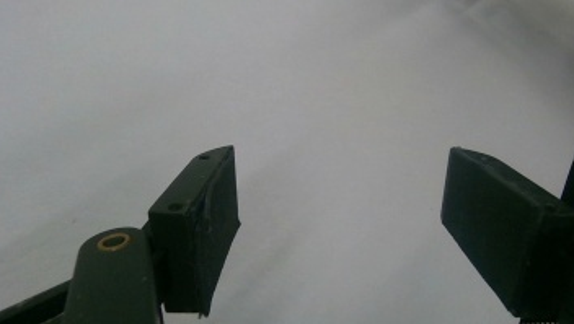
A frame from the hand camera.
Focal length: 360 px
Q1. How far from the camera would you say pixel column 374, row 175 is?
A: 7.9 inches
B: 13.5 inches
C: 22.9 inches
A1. A: 7.9 inches

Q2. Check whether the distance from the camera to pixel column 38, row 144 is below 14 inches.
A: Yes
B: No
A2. A: Yes

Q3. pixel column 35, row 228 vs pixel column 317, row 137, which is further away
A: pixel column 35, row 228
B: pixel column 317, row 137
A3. B: pixel column 317, row 137

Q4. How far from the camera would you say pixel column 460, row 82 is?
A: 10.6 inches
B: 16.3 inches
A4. A: 10.6 inches

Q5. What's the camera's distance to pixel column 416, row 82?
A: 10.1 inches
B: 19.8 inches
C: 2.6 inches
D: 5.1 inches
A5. A: 10.1 inches

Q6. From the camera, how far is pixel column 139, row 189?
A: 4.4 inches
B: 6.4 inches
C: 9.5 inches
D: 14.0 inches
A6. B: 6.4 inches

